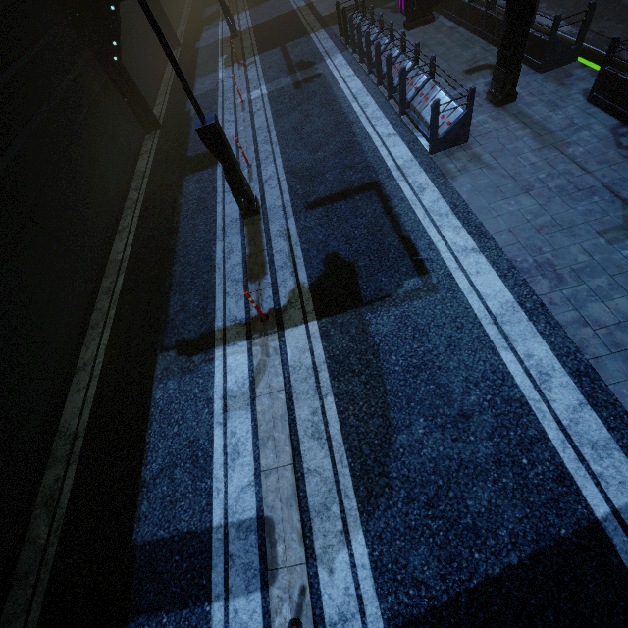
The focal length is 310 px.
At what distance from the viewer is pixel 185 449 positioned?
218 inches

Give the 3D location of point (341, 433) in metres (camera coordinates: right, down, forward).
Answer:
(0.45, 1.91, 5.04)

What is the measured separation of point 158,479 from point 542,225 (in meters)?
8.58

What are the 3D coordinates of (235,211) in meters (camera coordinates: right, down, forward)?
(-2.31, -2.99, 9.16)

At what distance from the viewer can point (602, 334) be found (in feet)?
16.0

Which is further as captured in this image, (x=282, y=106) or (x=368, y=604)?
(x=282, y=106)

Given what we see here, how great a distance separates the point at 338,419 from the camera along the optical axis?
5172 millimetres

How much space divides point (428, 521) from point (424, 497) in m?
0.27

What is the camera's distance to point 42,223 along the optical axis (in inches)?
305

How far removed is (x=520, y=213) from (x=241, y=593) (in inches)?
323

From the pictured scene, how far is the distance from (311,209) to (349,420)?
555cm

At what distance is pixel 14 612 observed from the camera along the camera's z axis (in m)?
4.82

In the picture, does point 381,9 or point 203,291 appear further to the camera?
point 381,9

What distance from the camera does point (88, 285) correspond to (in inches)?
339

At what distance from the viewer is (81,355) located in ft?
24.6

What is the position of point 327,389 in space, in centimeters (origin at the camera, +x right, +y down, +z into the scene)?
(23, 132, 550)

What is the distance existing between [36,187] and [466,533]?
36.3 ft

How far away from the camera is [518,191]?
22.5ft

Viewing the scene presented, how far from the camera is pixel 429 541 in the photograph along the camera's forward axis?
405 centimetres

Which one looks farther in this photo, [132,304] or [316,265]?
[132,304]

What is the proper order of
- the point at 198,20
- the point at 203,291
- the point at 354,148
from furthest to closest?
1. the point at 198,20
2. the point at 354,148
3. the point at 203,291

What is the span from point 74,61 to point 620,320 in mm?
16411

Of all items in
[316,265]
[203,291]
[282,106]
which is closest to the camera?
[316,265]
